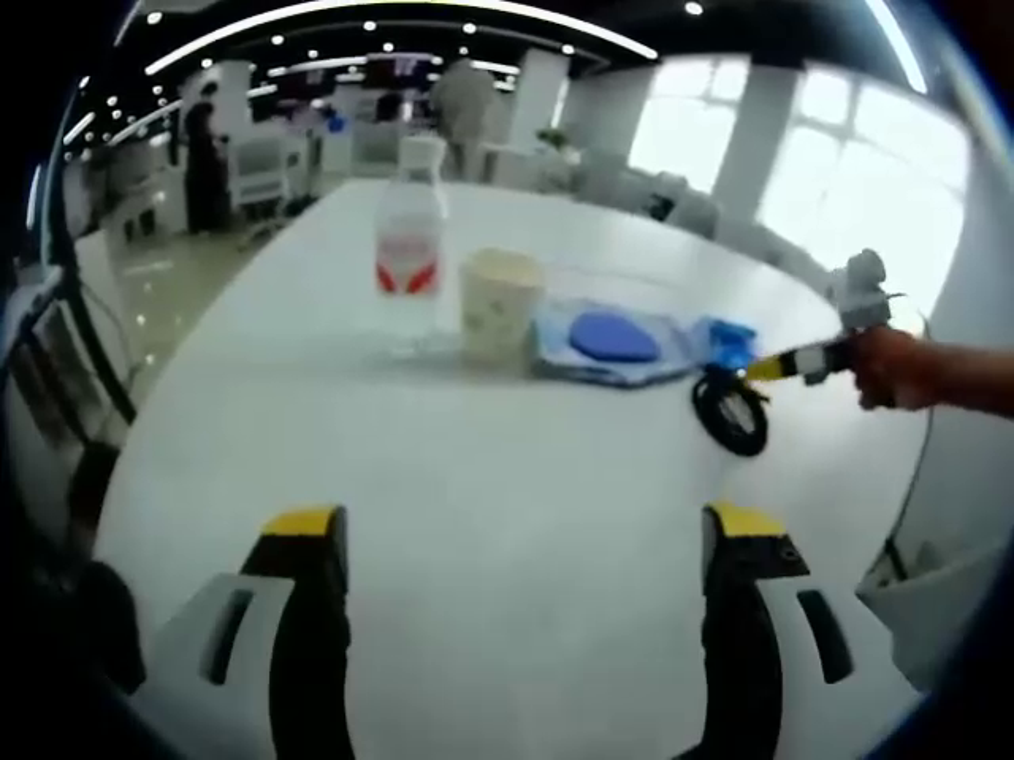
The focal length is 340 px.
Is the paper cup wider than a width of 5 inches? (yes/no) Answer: No.
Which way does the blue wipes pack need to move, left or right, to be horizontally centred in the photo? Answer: Left.
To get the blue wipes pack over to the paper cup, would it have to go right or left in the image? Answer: Left.
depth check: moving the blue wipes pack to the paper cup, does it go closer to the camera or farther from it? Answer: Closer.
